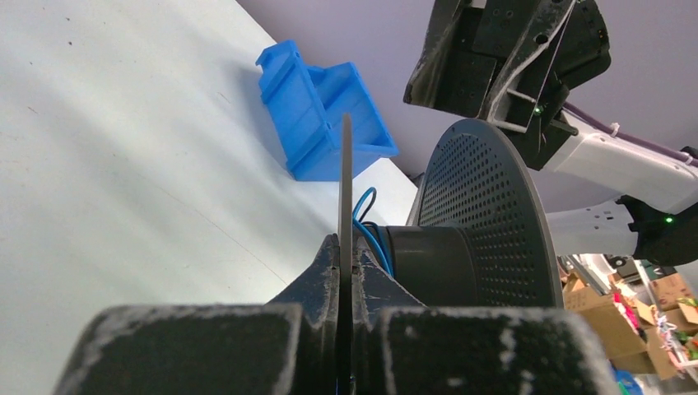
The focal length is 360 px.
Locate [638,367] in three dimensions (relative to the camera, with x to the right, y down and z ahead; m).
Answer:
(2.217, 1.312, 2.713)

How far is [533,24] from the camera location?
0.25 m

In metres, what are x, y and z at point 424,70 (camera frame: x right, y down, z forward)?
(0.051, -0.089, 0.248)

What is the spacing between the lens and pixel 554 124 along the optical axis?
0.36 m

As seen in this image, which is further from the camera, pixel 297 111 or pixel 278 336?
pixel 297 111

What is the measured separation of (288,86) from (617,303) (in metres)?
3.22

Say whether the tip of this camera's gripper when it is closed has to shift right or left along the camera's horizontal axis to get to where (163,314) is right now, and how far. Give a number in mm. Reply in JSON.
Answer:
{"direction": "left", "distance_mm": 16}

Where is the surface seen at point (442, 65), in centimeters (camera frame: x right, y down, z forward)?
(7.3, -10.6, 28.4)

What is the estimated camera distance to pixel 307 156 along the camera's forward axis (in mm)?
537

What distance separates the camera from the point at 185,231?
0.40 m

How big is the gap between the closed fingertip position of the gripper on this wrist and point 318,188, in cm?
44.5

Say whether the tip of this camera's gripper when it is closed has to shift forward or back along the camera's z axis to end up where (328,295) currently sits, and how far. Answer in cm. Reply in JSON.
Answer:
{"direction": "back", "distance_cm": 6.7}

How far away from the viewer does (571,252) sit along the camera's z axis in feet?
1.61

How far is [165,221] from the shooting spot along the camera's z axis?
393 mm

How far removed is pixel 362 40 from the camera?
2.427 ft

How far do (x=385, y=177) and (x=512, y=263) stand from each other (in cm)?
61.9

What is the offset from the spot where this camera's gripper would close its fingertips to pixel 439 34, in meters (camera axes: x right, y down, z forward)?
(0.067, -0.142, 0.116)

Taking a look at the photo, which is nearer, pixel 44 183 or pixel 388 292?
pixel 388 292

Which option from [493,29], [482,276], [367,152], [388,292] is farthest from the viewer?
[367,152]

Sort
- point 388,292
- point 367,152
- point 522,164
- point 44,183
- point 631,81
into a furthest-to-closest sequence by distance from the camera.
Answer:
point 631,81 → point 367,152 → point 44,183 → point 522,164 → point 388,292

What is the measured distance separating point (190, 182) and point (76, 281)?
0.16 meters

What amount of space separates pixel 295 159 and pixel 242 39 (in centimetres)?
28.8

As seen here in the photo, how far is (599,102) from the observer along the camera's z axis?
0.66 metres

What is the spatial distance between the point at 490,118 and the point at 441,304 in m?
0.13

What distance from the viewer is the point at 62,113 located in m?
0.38

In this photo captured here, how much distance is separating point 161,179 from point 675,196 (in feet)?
1.95

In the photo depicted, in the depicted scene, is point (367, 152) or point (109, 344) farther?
point (367, 152)
